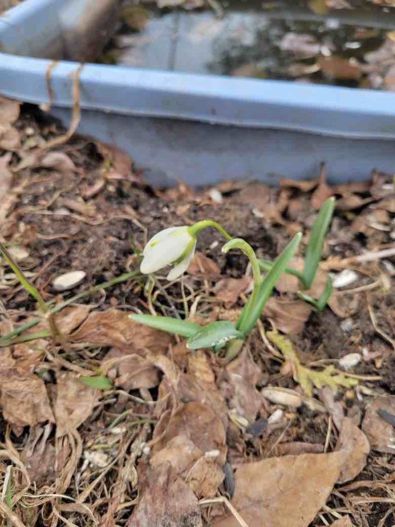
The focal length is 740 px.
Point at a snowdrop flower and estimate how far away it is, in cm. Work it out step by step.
Location: (169, 251)
Edges: (141, 271), (194, 234)
Span in the image = sqrt((194 - 141)^2 + (271 - 234)^2) = 65 px
Actual span: about 1.9 cm
Depth = focal length * actual span / span in the image = 740 * 1.9 / 65 = 21.6 cm
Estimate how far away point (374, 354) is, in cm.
27.5
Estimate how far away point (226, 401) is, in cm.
26.1
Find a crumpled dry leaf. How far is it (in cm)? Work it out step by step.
Location: (121, 332)
Edges: (78, 328), (170, 341)
Span in the image = sqrt((170 - 78)^2 + (341 - 328)^2) = 93 px
Actual span: about 3.4 cm
Depth = focal length * actual span / span in the image = 740 * 3.4 / 93 = 27.1 cm
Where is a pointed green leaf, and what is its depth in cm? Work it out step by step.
Location: (266, 288)
Edges: (239, 330), (300, 232)
Span in the image = sqrt((300 - 239)^2 + (330 - 232)^2) = 115 px
Actual span: about 3.9 cm
Depth = focal length * actual span / span in the image = 740 * 3.9 / 115 = 25.1 cm
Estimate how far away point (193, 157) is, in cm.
34.2
